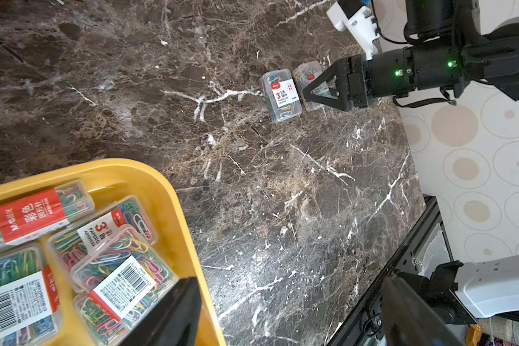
<question>How far away is the yellow tray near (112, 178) from the hand's fingertips (m)?</question>
<answer>0.215m from the fingertips.</answer>
